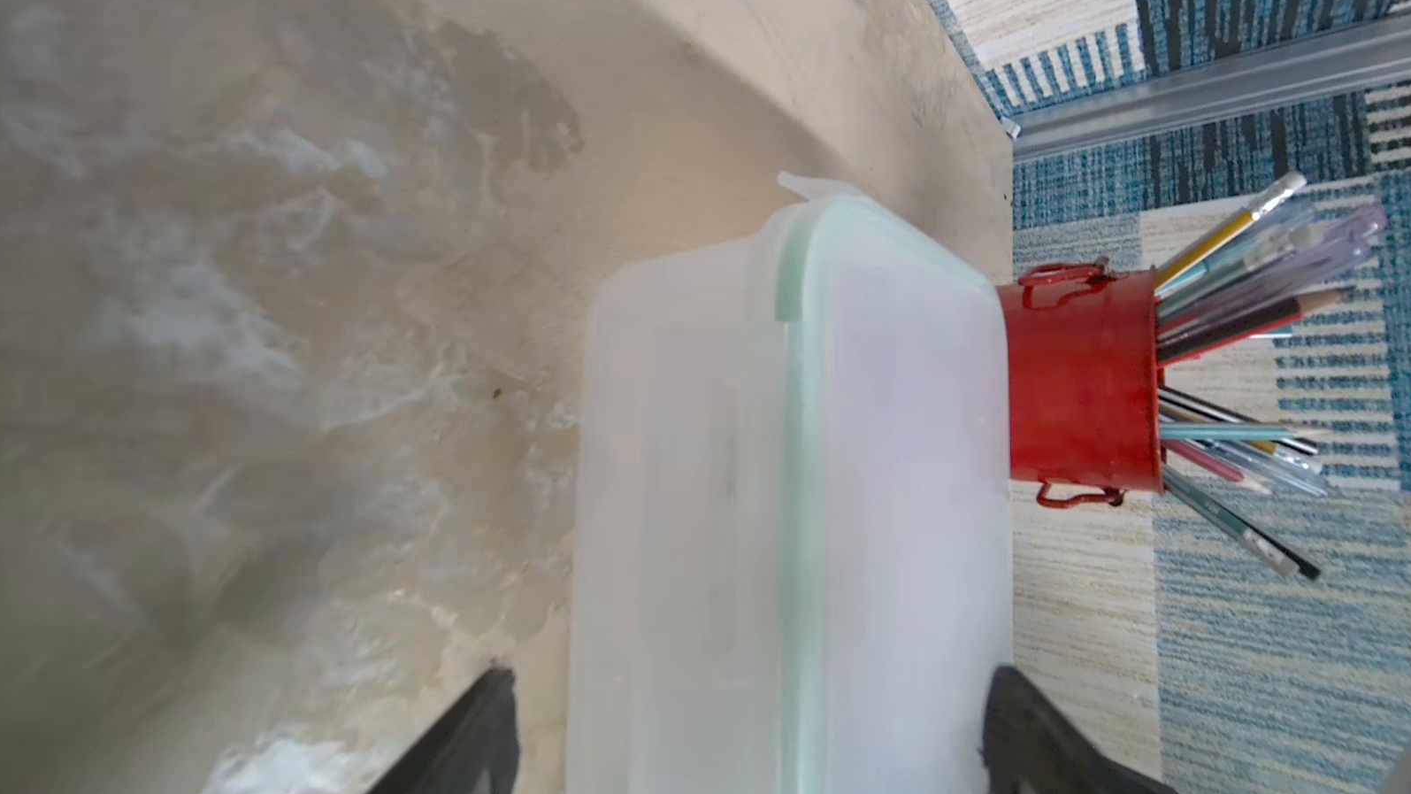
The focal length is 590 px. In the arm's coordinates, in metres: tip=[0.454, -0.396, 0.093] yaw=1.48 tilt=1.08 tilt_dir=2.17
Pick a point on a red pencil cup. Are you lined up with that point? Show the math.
Red pencil cup: at (1080, 310)
Where the gripper would land if lowered vertically: (755, 691)
Error right in the image ≈ 0.195 m
Error up in the image ≈ 0.085 m
Image right, in the arm's axes = (cos(yaw), sin(yaw)) = (cos(1.48), sin(1.48)) = (0.091, 0.996)
Image up, in the arm's axes = (-sin(yaw), cos(yaw)) = (-0.996, 0.091)
Move = error right × image right + error up × image up = 0.195 × (0.091, 0.996) + 0.085 × (-0.996, 0.091) = (-0.067, 0.202) m
New position = tip + move = (0.454, -0.396) + (-0.067, 0.202) = (0.387, -0.194) m
Distance to move = √((-0.067)² + 0.202²) = 0.213 m
Lined up (within 0.02 m)? 0.213 ≥ 0.02, so no
